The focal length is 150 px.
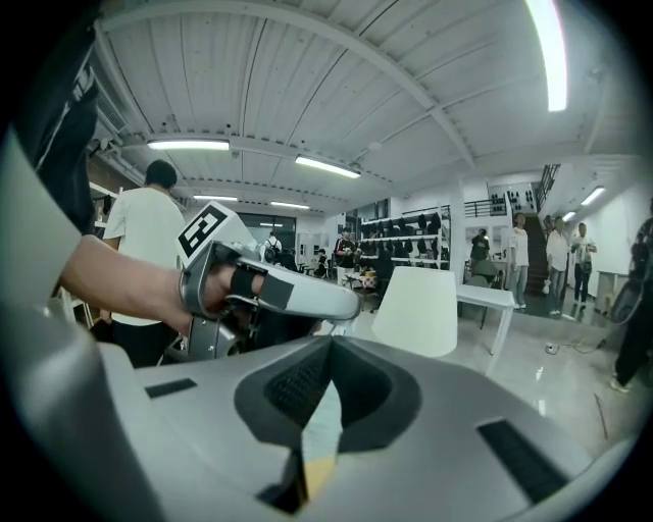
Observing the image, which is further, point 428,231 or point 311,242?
point 311,242

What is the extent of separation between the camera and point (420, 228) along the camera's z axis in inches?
98.98

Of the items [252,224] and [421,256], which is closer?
[421,256]

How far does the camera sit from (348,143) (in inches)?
87.52

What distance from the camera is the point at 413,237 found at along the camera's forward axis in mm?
2588

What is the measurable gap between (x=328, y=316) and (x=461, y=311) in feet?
11.14

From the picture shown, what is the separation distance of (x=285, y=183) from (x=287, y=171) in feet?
2.04

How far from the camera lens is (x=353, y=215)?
16.909 ft

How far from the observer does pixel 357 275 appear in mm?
3032

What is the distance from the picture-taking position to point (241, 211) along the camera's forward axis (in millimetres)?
4627

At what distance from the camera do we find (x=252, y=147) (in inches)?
78.74

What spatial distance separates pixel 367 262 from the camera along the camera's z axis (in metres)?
3.34

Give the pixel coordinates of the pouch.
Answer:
(320, 422)

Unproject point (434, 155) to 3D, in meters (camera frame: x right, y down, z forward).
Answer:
(1.889, -1.896, 2.188)

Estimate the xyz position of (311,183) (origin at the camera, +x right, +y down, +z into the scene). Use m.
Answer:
(-0.502, -2.014, 3.818)

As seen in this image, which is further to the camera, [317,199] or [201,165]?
[317,199]

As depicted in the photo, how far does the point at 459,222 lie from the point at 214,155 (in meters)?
4.78

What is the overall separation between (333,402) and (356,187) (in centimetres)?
439.2
